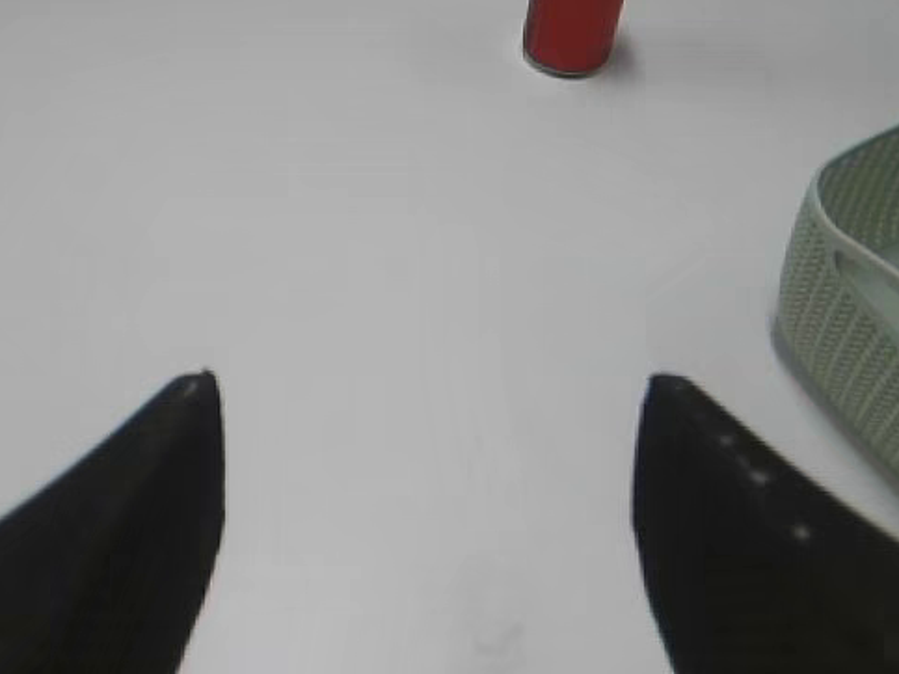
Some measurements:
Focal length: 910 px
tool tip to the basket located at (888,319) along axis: 21.8 cm
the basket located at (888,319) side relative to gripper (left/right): right
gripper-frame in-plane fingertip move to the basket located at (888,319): right 18.0 cm / down 9.5 cm
